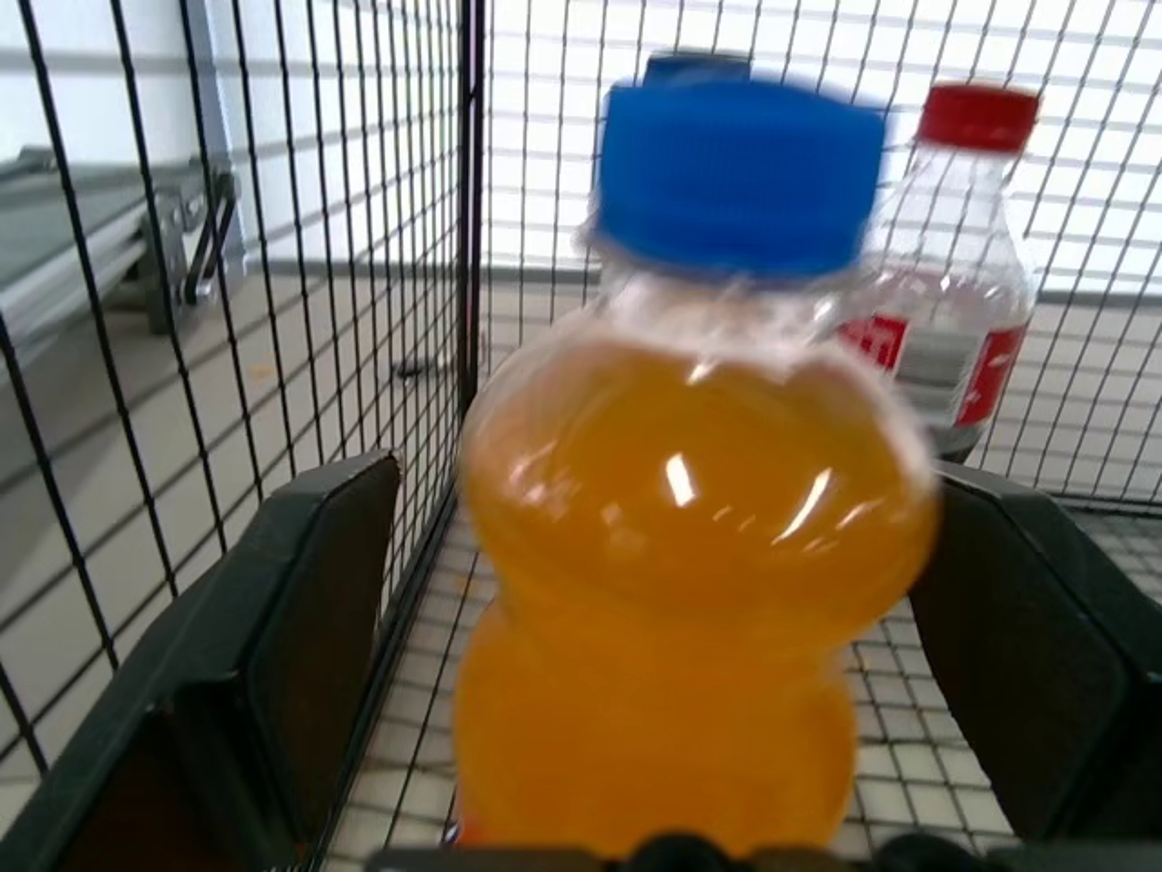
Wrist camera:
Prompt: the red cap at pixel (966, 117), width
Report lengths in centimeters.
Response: Approximately 1.6 centimeters.

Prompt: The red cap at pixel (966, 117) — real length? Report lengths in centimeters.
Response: About 2.9 centimeters.

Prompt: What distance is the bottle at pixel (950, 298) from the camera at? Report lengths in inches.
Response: The bottle at pixel (950, 298) sits about 8.1 inches away.

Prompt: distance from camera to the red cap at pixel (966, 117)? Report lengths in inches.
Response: About 7.8 inches.

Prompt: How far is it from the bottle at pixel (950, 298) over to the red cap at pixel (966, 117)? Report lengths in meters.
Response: ~0.050 meters

